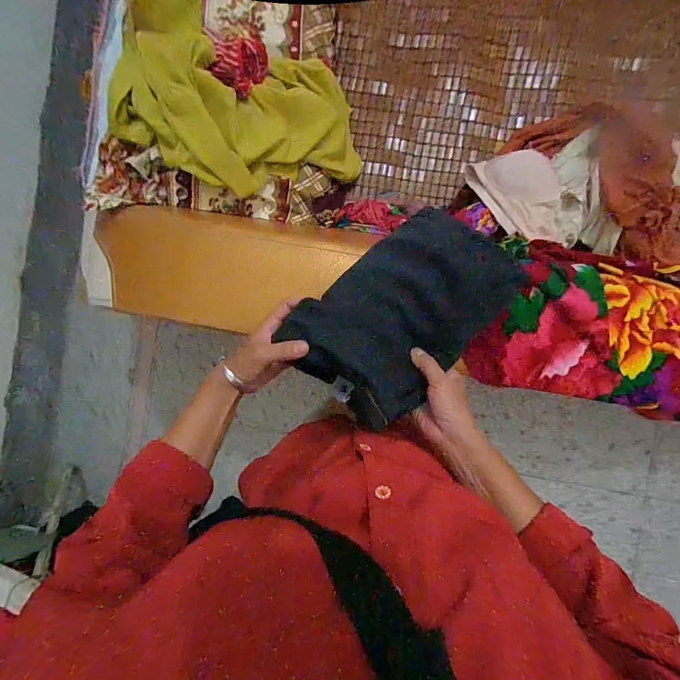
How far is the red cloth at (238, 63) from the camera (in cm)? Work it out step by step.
Edge pixels: (240, 35), (240, 100)
Actual size ~ 11.0 cm
Size in the image = 100 - 35 = 65 px
Focal length ~ 340 px
Distance from the camera = focal length * actual size / size in the image = 340 * 11.0 / 65 = 57.5 cm
